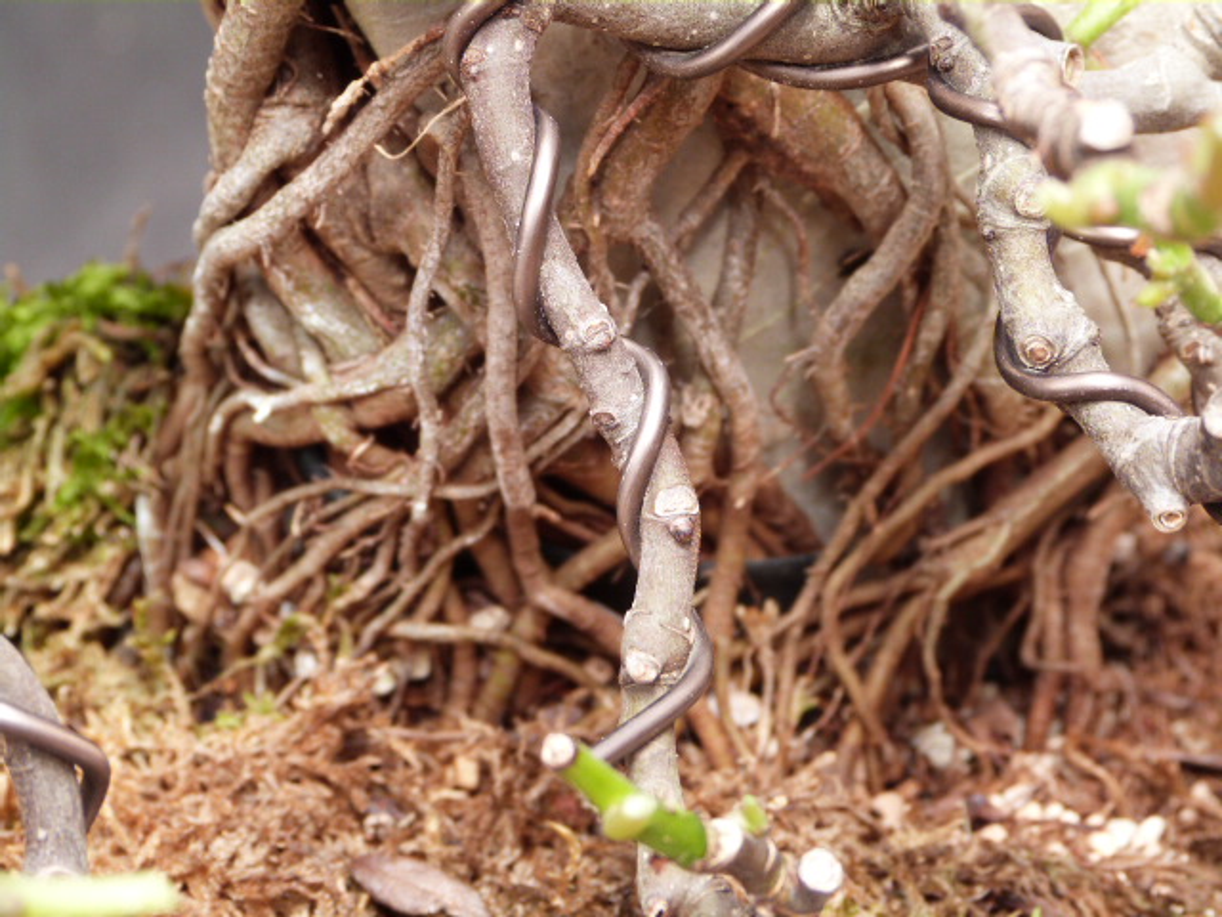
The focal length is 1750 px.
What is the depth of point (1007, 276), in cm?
21.6
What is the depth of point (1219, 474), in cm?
18.6
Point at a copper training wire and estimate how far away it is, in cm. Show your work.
Pixel: (1079, 383)
Edges: (997, 362), (1182, 409)
Apparent size = sqrt((1182 - 997)^2 + (409 - 362)^2) = 191 px
Physical size ≈ 2.2 cm
Depth = focal length * physical size / apparent size = 1750 * 2.2 / 191 = 20.2 cm
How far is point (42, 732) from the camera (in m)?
0.199
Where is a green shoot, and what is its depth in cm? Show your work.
Pixel: (627, 803)
Edges: (545, 744), (703, 856)
Apparent size = sqrt((703 - 545)^2 + (856 - 744)^2) = 194 px
Physical size ≈ 2.0 cm
Depth = focal length * physical size / apparent size = 1750 * 2.0 / 194 = 18.0 cm
